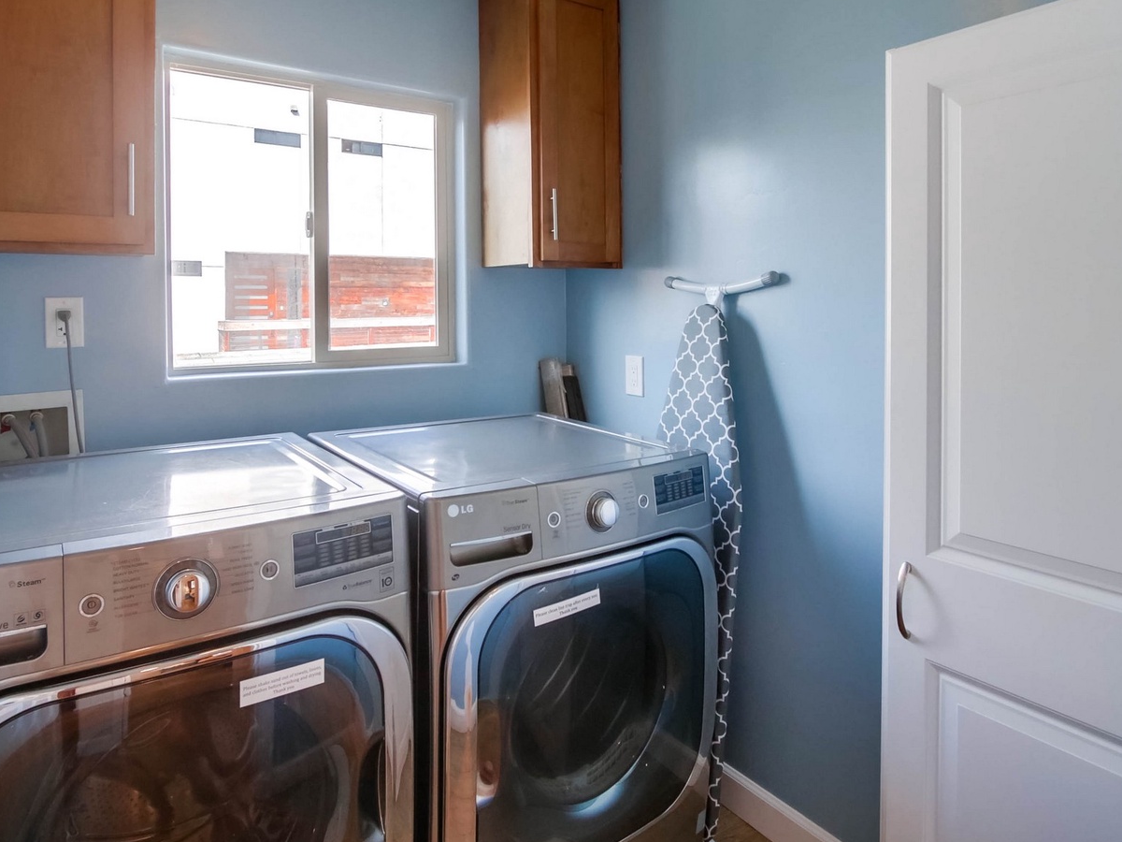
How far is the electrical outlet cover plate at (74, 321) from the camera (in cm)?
178.2
